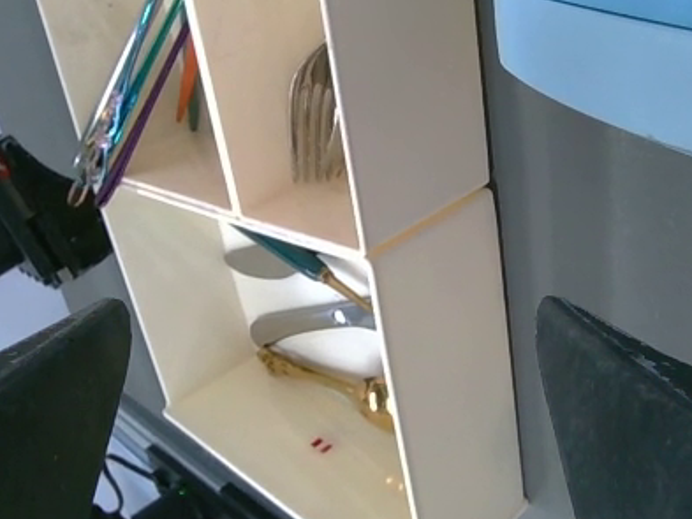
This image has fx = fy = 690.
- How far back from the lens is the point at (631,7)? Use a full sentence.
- The z-distance from the camera to the point at (631,7) is 0.113m.
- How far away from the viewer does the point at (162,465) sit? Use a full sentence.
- In this image, the depth of the point at (162,465) is roughly 0.754m.
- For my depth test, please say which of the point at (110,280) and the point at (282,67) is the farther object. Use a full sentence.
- Between the point at (110,280) and the point at (282,67), the greater distance from the camera belongs to the point at (110,280).
